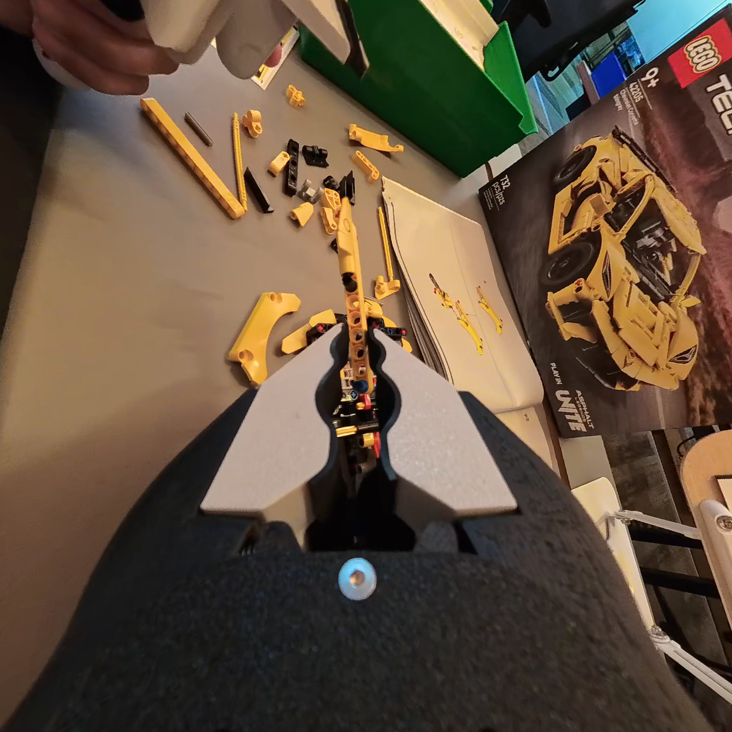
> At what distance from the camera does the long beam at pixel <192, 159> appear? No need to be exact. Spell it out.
twenty centimetres
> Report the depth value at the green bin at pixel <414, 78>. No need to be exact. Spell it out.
thirty-three centimetres
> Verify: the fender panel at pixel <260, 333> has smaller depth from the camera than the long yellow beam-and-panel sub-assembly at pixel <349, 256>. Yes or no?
no
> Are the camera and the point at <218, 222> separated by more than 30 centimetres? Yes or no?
no
